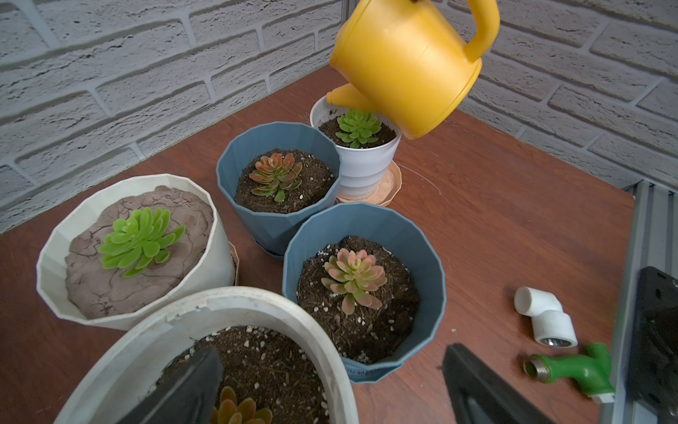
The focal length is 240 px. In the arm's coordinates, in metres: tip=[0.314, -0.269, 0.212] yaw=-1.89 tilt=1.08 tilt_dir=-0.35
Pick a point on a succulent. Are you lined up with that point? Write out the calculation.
Succulent: at (135, 242)
Spot straight below the gripper: (327, 368)
Error right in the picture ~ -0.167 m
Error up in the picture ~ 0.090 m
Picture right, in the arm's axes = (cos(yaw), sin(yaw)) = (cos(-1.89), sin(-1.89)) = (-0.314, -0.949)
Picture up, in the arm's axes = (-sin(yaw), cos(yaw)) = (0.949, -0.314)
Move = error right * picture right + error up * picture up = -0.167 * (-0.314, -0.949) + 0.090 * (0.949, -0.314) = (0.138, 0.130) m
New position = tip + move = (0.314, -0.269) + (0.138, 0.130) = (0.452, -0.139) m
Length of the move = sqrt(0.138**2 + 0.130**2) = 0.190 m
Lined up (within 0.02 m)? 0.190 >= 0.02, so no
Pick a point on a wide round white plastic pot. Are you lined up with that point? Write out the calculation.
Wide round white plastic pot: at (121, 378)
Spot straight below the gripper: (327, 368)
Error right in the picture ~ -0.131 m
Error up in the picture ~ -0.004 m
Picture right, in the arm's axes = (cos(yaw), sin(yaw)) = (cos(-1.89), sin(-1.89)) = (-0.314, -0.949)
Picture up, in the arm's axes = (-sin(yaw), cos(yaw)) = (0.949, -0.314)
Move = error right * picture right + error up * picture up = -0.131 * (-0.314, -0.949) + (-0.004) * (0.949, -0.314) = (0.037, 0.126) m
New position = tip + move = (0.314, -0.269) + (0.037, 0.126) = (0.351, -0.143) m
Length of the move = sqrt(0.037**2 + 0.126**2) = 0.131 m
Lined up (within 0.02 m)? 0.131 >= 0.02, so no
